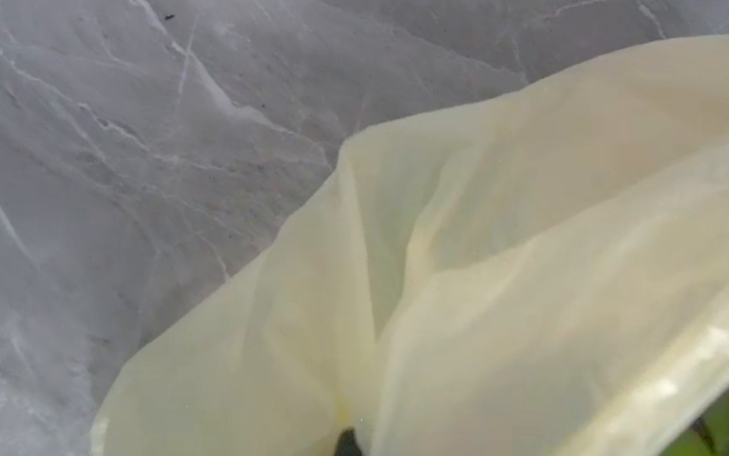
[request] Which of the surface at (x=442, y=22) and the surface at (x=696, y=26) is the camera farther from? Tell me briefly.
[reply] That would be the surface at (x=696, y=26).
[request] What's the 3D distance the surface at (x=269, y=259) to the surface at (x=91, y=187)? Round it. Tell me briefly.
[reply] 6 centimetres or so.
[request] Find the depth of the surface at (x=269, y=259). Round it. Tell me briefly.
[reply] The surface at (x=269, y=259) sits about 20 centimetres away.
[request] distance from camera to the surface at (x=91, y=187)? Round it. Tell me briefly.
[reply] Looks like 18 centimetres.
[request] What depth does the camera see the surface at (x=156, y=296) at? Round it. Tell me briefly.
[reply] 19 centimetres from the camera.
